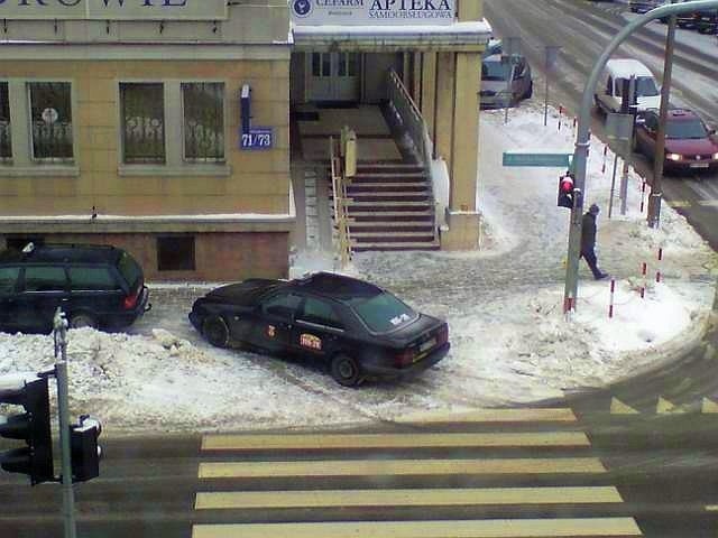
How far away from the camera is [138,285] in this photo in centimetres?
1970

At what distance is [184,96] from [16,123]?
3.25m

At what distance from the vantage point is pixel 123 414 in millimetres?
15953

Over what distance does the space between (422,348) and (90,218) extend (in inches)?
329

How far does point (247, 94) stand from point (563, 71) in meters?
23.3

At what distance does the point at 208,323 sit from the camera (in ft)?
62.2

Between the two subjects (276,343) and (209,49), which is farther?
(209,49)

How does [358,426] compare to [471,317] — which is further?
[471,317]

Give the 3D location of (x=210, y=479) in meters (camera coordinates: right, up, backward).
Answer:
(-1.82, -2.57, -14.09)

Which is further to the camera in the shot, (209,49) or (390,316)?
(209,49)

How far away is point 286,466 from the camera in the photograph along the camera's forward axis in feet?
47.4

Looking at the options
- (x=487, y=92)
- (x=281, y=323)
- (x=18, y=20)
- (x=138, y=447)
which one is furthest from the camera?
(x=487, y=92)

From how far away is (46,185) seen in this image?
22312 millimetres

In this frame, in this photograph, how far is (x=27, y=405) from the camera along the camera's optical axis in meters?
8.28

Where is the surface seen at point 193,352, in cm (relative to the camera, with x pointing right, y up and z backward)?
(-257, -130, -1789)

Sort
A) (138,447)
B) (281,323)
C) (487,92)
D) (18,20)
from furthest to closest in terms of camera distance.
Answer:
1. (487,92)
2. (18,20)
3. (281,323)
4. (138,447)

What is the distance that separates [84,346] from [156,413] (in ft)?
6.32

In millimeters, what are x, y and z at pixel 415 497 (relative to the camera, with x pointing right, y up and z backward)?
(668, -2693, -13609)

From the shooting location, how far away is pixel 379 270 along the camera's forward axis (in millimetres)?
23469

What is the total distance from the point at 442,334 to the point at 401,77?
14980 mm

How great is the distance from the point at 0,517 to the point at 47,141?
10.9 meters

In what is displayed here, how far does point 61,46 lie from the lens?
2152cm

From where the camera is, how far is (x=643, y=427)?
16.0 metres
